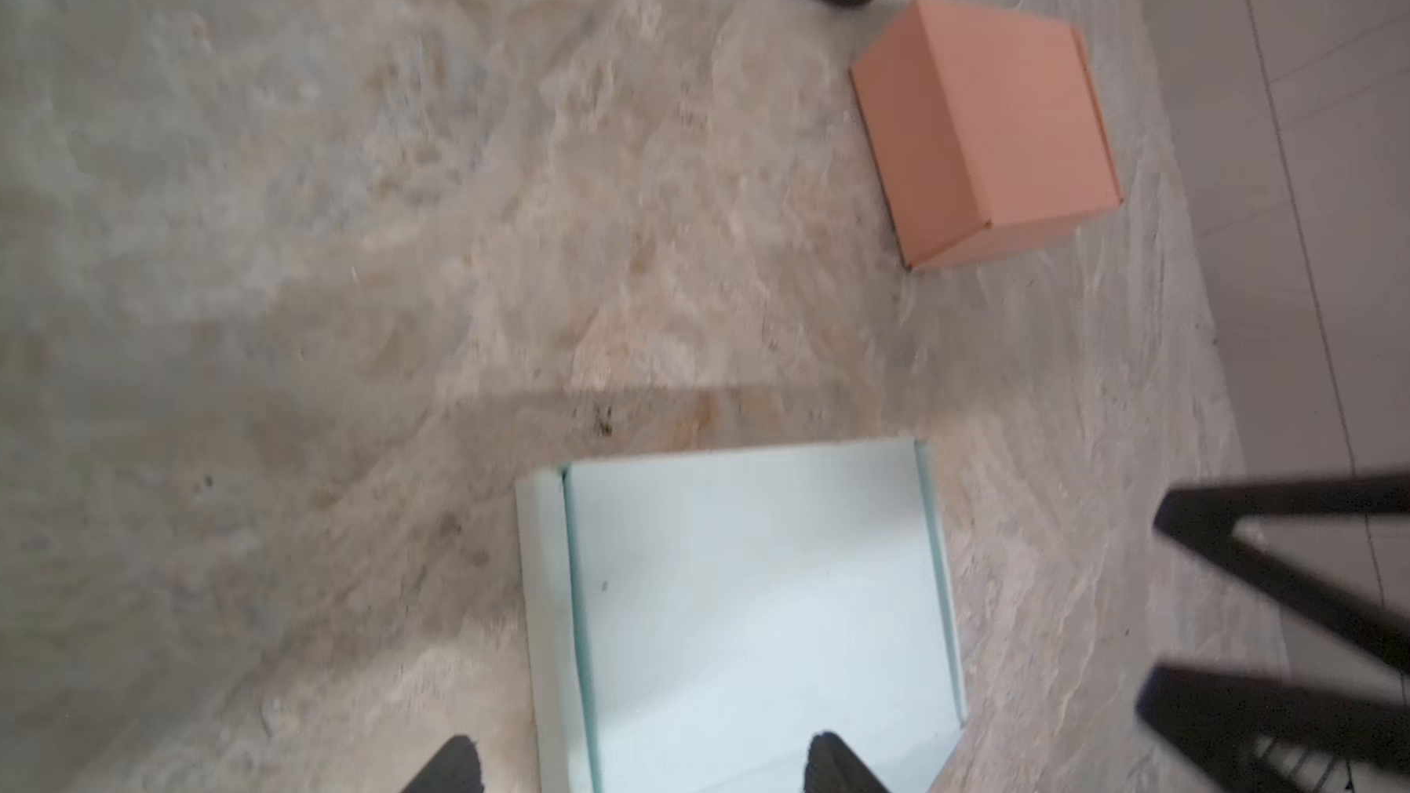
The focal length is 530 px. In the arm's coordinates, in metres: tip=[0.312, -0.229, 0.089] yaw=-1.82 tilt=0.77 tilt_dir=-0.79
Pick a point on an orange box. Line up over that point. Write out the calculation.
Orange box: at (974, 81)
Spot straight below the gripper: (559, 705)
Error right in the picture ~ 0.194 m
Error up in the picture ~ 0.240 m
Picture right, in the arm's axes = (cos(yaw), sin(yaw)) = (cos(-1.82), sin(-1.82)) = (-0.247, -0.969)
Picture up, in the arm's axes = (-sin(yaw), cos(yaw)) = (0.969, -0.247)
Move = error right * picture right + error up * picture up = 0.194 * (-0.247, -0.969) + 0.240 * (0.969, -0.247) = (0.185, -0.247) m
New position = tip + move = (0.312, -0.229) + (0.185, -0.247) = (0.497, -0.476) m
Length of the move = sqrt(0.185**2 + (-0.247)**2) = 0.309 m
Lined up already (within 0.02 m)? 0.309 >= 0.02, so no
